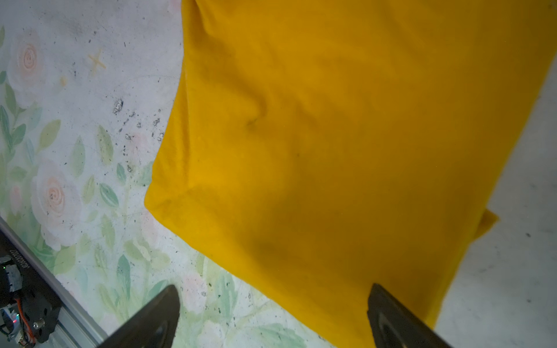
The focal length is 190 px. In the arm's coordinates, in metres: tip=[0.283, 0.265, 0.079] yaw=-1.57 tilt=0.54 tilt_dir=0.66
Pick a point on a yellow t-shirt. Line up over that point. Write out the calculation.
Yellow t-shirt: at (351, 111)
Going straight down, the gripper lands at: (294, 254)
Offset right in the image ≈ 0.036 m
Offset up in the image ≈ 0.091 m
Image right, in the arm's axes = (cos(yaw), sin(yaw)) = (cos(-1.57), sin(-1.57)) = (0.001, -1.000)
Image up, in the arm's axes = (-sin(yaw), cos(yaw)) = (1.000, 0.001)
Move = offset right * image right + offset up * image up = 0.036 * (0.001, -1.000) + 0.091 * (1.000, 0.001) = (0.091, -0.036) m
Goal = tip + move = (0.283, 0.265) + (0.091, -0.036) = (0.374, 0.229) m
Length of the move = sqrt(0.091^2 + (-0.036)^2) = 0.098 m
Lined up before the move (within 0.02 m)? 0.098 >= 0.02, so no
